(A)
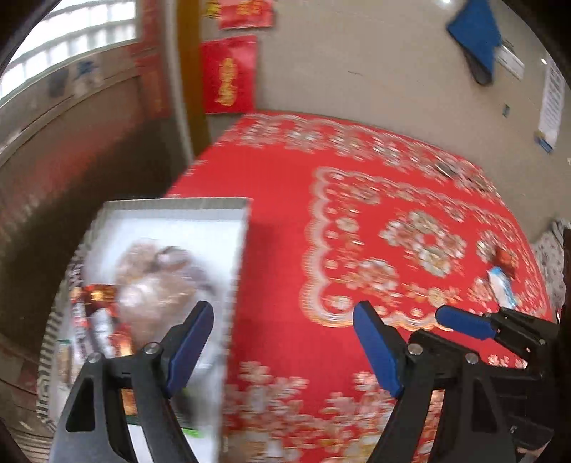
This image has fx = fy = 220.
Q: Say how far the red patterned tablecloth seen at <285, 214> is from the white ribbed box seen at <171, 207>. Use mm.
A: approximately 151 millimeters
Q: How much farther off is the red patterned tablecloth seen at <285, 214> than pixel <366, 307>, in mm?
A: approximately 184 millimeters
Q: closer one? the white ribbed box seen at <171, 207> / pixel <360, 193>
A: the white ribbed box seen at <171, 207>
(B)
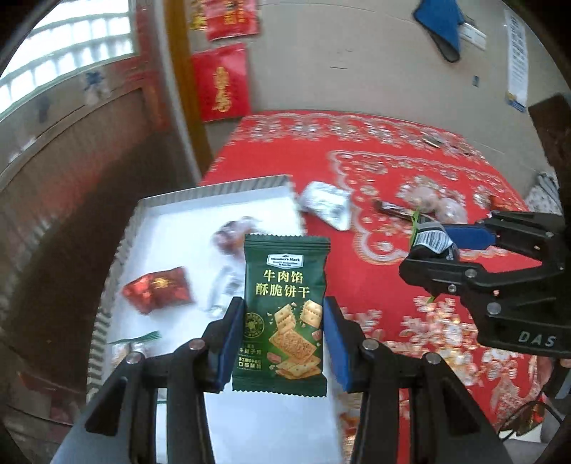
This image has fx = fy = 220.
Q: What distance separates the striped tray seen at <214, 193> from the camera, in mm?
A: approximately 284 millimeters
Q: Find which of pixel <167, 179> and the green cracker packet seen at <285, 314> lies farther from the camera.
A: pixel <167, 179>
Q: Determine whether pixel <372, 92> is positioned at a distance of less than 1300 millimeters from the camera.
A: yep
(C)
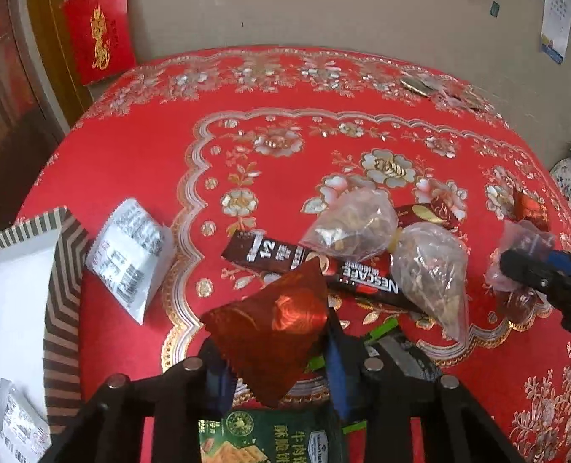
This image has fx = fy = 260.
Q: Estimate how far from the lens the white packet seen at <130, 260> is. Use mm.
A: approximately 138 millimeters
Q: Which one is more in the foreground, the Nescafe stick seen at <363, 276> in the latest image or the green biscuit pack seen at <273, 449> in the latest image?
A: the green biscuit pack
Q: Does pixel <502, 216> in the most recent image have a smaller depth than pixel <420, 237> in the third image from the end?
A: yep
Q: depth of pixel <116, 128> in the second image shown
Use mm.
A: approximately 320 millimeters
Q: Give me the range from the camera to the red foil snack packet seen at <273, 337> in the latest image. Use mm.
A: approximately 79 millimeters
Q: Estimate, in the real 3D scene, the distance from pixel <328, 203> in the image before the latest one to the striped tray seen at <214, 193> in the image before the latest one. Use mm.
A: approximately 153 millimeters
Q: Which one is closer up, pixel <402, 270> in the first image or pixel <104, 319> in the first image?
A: pixel <104, 319> in the first image
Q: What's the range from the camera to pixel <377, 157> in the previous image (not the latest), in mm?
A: approximately 391 millimeters
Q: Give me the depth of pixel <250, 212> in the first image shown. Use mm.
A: approximately 288 millimeters
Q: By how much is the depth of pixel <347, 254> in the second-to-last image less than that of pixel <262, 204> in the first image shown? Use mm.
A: 56 millimeters
